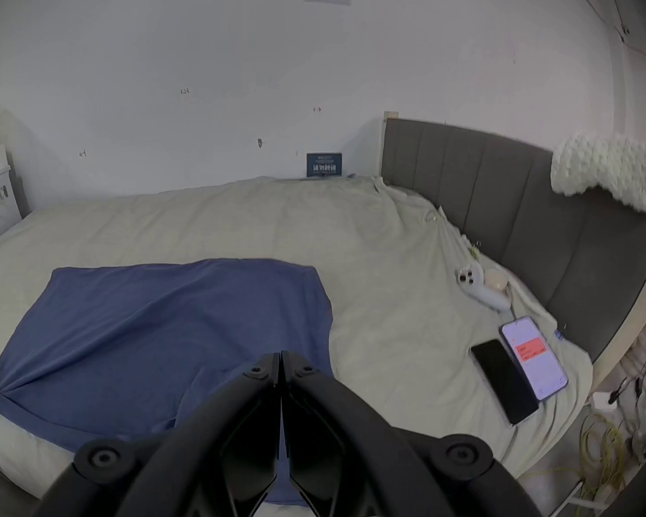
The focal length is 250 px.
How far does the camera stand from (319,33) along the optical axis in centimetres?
83.8

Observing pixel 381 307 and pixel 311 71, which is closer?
pixel 381 307

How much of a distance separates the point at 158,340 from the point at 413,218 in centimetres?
70.0

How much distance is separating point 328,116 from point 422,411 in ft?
3.848

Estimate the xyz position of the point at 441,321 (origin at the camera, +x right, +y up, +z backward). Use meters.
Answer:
(0.210, -0.109, -0.406)

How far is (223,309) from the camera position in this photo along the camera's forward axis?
39.1 centimetres

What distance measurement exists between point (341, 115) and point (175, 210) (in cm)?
86.2

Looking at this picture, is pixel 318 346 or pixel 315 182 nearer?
pixel 318 346

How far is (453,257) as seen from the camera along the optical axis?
54.6cm

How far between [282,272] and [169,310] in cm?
21.8

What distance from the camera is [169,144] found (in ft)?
3.100

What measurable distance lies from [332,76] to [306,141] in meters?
0.343

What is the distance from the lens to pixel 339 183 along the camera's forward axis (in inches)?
40.59

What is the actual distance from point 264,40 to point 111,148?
913 millimetres

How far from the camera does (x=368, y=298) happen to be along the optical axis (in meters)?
0.448

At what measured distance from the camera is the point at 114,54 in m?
0.610

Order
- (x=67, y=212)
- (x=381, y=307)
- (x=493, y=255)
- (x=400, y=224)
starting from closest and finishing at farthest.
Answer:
(x=381, y=307)
(x=493, y=255)
(x=400, y=224)
(x=67, y=212)

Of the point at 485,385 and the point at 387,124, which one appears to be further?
the point at 387,124

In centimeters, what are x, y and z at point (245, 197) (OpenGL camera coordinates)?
(-27.7, 22.1, -86.2)

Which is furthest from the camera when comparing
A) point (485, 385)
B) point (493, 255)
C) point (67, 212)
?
point (67, 212)

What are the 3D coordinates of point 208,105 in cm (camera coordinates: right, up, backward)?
(-49.6, 69.2, -90.5)

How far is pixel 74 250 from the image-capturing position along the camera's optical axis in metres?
0.494

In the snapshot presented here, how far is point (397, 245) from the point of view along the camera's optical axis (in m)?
0.594
